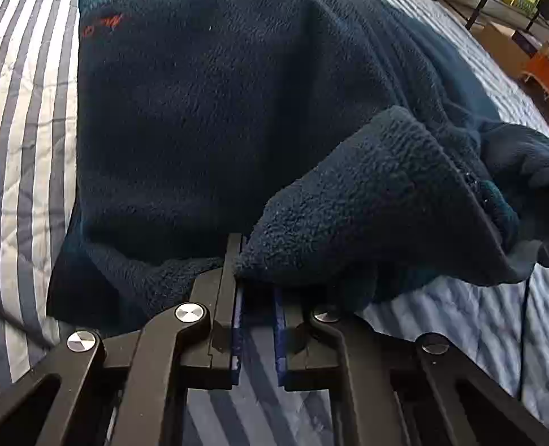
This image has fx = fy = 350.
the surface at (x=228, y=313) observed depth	83 mm
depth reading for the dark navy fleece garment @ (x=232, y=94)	132 mm
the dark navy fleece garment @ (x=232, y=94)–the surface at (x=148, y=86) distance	35 mm
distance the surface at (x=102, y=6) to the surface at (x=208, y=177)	92 mm
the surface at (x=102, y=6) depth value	119 mm
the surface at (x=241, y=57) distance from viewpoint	128 mm
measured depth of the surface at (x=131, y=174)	136 mm
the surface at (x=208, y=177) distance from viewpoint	138 mm
